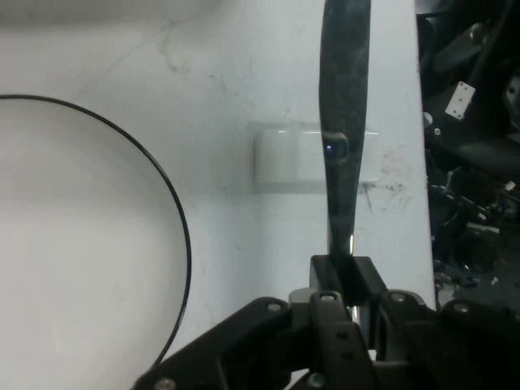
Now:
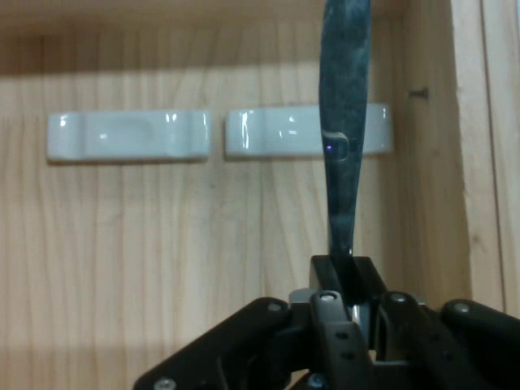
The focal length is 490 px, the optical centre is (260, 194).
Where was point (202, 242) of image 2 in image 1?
out of view
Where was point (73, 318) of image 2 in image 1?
out of view
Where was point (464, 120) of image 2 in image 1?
out of view
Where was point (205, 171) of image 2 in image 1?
out of view
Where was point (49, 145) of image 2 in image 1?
out of view
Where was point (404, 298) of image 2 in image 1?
on the gripper
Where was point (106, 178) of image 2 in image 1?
out of view
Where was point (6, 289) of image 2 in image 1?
out of view
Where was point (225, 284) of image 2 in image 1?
out of view
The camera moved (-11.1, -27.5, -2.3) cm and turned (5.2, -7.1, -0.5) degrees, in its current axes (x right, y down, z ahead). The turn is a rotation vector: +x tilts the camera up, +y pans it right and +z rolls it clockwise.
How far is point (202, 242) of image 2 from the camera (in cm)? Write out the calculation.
Same point in image 1: out of view, so can't triangulate
Depth by eye ≈ 35.1 cm
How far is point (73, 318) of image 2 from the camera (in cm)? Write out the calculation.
Same point in image 1: out of view, so can't triangulate
Depth by eye ≈ 34.9 cm
